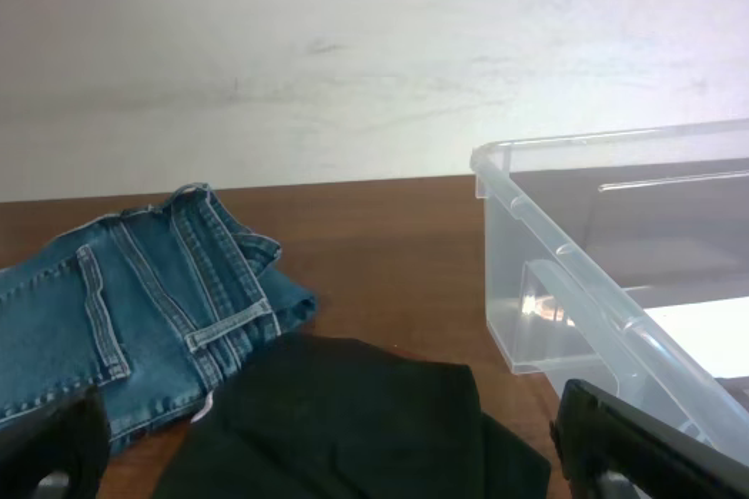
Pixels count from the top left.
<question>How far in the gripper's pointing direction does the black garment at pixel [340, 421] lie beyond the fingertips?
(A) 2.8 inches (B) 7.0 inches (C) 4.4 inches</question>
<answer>C</answer>
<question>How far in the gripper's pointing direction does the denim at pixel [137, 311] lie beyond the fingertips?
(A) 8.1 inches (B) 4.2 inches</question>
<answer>A</answer>
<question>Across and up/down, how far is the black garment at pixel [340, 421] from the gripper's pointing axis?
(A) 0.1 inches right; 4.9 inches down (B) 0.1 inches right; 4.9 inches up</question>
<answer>A</answer>
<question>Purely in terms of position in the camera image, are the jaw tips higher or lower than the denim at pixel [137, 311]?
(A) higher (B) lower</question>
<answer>B</answer>
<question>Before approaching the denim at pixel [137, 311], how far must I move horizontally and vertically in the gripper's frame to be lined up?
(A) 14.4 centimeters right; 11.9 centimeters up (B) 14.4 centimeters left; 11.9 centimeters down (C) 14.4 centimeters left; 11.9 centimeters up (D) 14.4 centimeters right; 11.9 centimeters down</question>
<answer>B</answer>
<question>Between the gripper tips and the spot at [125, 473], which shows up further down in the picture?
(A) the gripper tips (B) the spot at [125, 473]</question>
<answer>B</answer>
